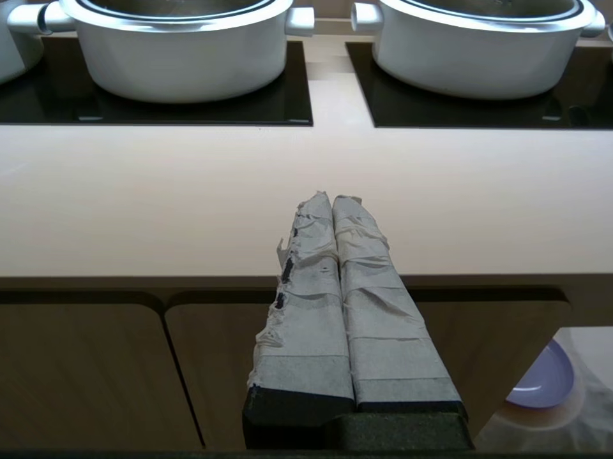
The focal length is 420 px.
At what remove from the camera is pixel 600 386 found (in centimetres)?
75.1

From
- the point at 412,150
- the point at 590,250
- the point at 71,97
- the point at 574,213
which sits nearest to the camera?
the point at 590,250

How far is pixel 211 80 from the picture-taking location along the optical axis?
0.572 meters

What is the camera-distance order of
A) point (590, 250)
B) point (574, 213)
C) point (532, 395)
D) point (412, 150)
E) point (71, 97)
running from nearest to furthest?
point (590, 250) < point (574, 213) < point (412, 150) < point (71, 97) < point (532, 395)

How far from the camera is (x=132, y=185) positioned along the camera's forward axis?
1.506 ft

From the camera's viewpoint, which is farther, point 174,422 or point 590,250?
point 174,422

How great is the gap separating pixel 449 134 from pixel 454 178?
10.5 cm

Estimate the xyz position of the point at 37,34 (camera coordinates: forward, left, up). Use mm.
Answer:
(627, 409, 297)

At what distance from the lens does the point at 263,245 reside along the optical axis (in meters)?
0.392

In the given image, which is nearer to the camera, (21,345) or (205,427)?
(21,345)

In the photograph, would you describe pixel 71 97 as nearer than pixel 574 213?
No

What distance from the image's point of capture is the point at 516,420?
69.6 cm

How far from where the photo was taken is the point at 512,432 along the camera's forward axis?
2.264 ft

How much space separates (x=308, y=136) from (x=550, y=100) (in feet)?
1.325

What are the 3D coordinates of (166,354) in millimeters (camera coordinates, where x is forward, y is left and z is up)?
(429, 146, -130)

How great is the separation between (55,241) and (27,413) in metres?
0.263

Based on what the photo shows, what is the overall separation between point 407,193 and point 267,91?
311 millimetres

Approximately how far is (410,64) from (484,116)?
13.9cm

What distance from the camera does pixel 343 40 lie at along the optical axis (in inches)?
33.20

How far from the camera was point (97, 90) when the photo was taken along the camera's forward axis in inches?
25.03

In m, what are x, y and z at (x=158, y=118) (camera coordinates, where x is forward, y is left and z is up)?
(0.574, 0.205, 0.153)

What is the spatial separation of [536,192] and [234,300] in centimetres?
35.4

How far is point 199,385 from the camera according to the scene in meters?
0.475
